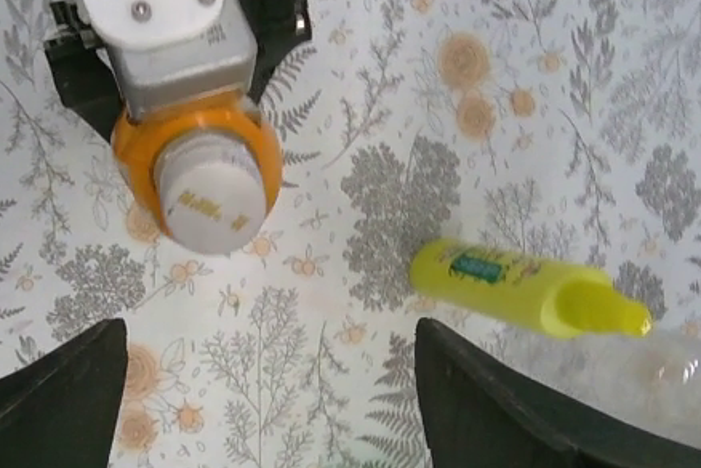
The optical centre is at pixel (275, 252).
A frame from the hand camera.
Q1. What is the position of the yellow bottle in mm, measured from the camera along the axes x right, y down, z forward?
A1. 136, 23, 299

